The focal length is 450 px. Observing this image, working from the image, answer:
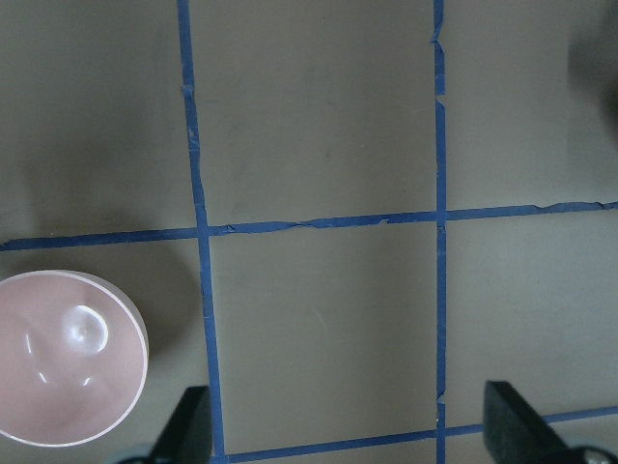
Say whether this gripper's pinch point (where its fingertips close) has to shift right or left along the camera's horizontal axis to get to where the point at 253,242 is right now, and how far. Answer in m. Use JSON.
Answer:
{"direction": "left", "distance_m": 0.069}

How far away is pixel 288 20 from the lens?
0.403 metres

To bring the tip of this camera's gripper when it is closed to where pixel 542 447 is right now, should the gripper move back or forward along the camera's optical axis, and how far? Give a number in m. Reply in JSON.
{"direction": "back", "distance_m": 0.050}

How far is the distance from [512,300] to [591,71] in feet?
0.801

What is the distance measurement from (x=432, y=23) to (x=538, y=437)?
39.6 centimetres

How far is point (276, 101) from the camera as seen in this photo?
16.22 inches

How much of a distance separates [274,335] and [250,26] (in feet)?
0.956

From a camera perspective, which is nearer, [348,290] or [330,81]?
[330,81]

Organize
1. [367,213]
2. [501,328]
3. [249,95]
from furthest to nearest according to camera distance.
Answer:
[501,328] → [367,213] → [249,95]

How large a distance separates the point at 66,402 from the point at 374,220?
0.337m

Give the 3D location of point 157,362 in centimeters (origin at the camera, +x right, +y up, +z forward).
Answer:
(-15.3, -12.9, 43.4)

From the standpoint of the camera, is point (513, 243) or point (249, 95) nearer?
point (249, 95)

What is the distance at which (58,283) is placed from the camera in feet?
1.347

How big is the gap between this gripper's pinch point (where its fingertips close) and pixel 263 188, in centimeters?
28.6

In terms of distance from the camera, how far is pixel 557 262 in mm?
470

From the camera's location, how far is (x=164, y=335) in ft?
1.414

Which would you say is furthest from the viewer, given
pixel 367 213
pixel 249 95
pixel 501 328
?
pixel 501 328

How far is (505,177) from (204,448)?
403 mm

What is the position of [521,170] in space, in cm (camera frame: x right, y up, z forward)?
(20.9, 5.9, 45.0)

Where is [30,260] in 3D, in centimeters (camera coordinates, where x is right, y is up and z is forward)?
(-26.0, -2.9, 40.6)

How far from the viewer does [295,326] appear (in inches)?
17.51

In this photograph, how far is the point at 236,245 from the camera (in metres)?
0.426

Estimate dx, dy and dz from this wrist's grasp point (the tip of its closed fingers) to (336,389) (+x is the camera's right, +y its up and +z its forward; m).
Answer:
(0.012, -0.105, 0.300)

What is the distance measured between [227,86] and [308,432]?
0.353 m

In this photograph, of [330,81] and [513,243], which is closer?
[330,81]

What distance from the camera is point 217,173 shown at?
41.5 cm

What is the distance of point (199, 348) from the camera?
43.7cm
